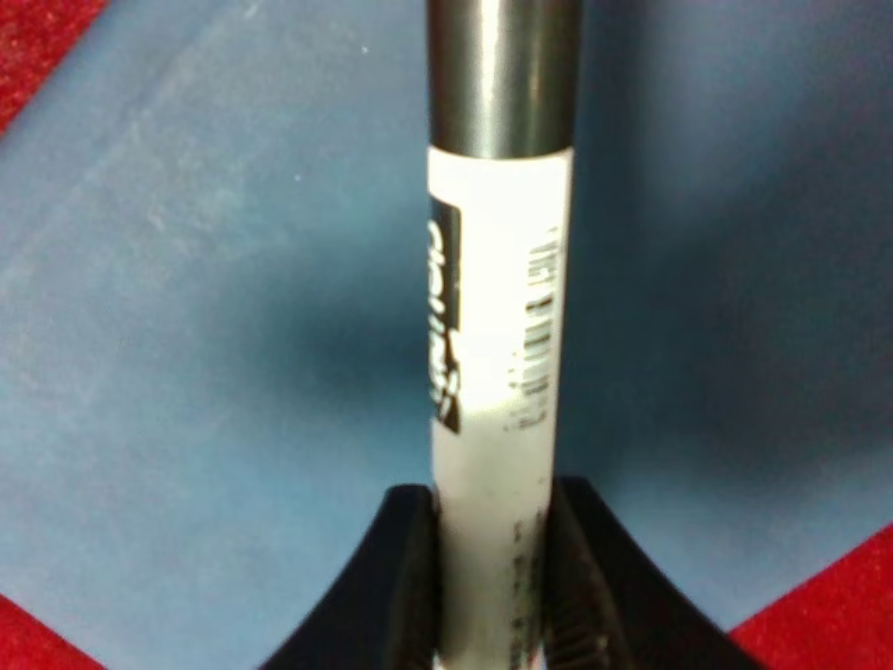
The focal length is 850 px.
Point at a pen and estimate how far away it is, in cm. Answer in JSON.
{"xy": [504, 56], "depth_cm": 8.0}
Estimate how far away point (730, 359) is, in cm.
13.3
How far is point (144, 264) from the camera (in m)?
0.139
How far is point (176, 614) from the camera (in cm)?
16.4
